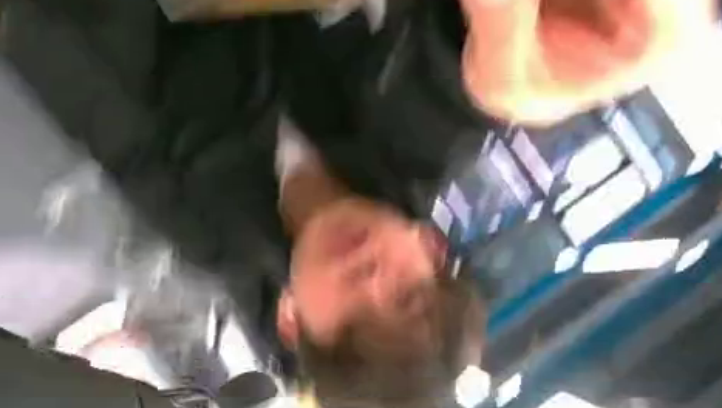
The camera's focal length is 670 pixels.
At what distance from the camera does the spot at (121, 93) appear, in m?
0.63 m
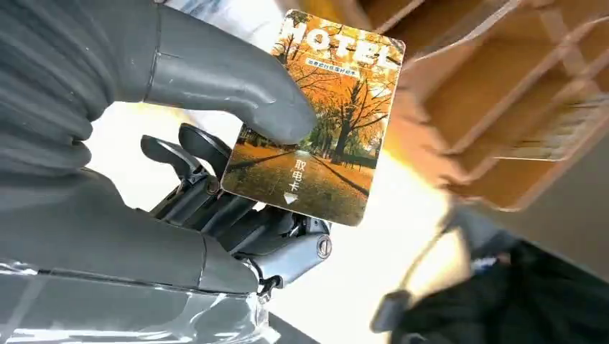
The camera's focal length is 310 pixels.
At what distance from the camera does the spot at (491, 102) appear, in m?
0.19 m
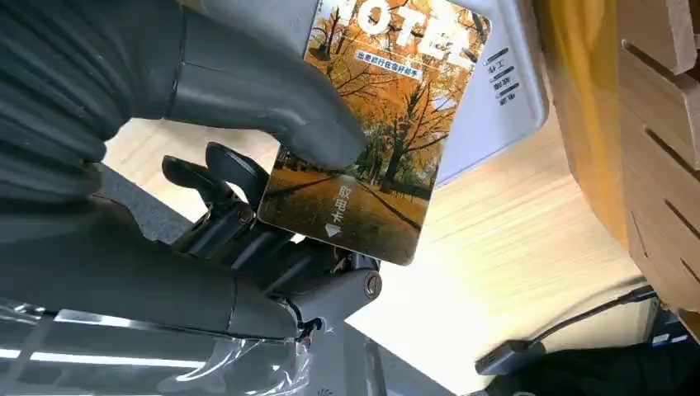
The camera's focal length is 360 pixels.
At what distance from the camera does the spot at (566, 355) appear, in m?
0.43 m
